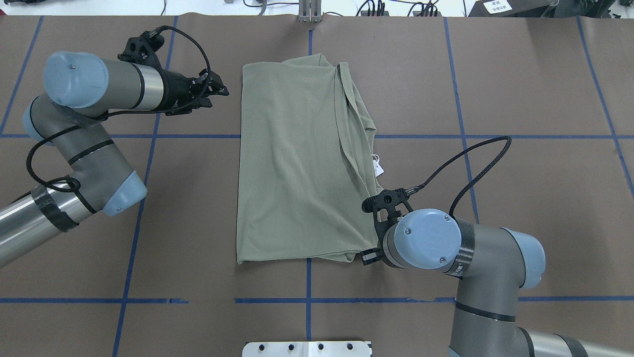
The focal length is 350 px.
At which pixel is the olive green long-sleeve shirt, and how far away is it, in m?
(306, 132), 0.889 m
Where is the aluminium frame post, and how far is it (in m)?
(309, 11), 0.992 m
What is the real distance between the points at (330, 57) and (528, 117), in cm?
56.1
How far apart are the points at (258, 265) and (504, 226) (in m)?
0.584
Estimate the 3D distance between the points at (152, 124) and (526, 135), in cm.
97.2
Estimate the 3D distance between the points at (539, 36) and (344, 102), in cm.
62.7
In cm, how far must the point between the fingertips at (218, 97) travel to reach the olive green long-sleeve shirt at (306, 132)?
23.4
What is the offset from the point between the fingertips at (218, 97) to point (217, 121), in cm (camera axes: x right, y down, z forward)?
-4.2, 3.1, 13.5
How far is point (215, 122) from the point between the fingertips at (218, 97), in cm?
14.5
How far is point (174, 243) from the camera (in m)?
0.796
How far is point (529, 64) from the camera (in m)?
0.983
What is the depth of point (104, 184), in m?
0.555
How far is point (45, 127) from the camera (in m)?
0.533
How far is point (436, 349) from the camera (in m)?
0.726
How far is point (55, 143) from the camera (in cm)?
54.1
